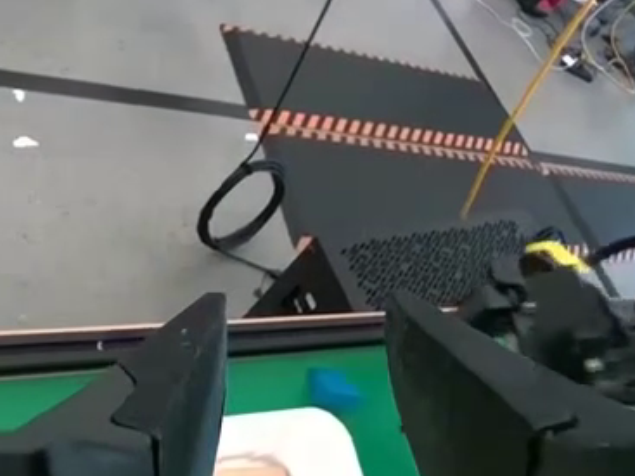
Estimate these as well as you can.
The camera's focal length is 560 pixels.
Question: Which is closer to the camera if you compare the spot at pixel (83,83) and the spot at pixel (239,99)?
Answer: The spot at pixel (83,83)

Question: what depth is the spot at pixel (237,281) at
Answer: 1.53 m

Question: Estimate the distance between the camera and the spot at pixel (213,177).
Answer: 1.69 m

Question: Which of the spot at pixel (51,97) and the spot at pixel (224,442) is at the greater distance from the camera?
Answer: The spot at pixel (51,97)

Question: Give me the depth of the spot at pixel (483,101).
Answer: 2.82 m

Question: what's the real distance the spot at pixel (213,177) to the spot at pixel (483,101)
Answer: 1.65 m

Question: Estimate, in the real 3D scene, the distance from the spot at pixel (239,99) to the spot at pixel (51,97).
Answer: 0.64 m

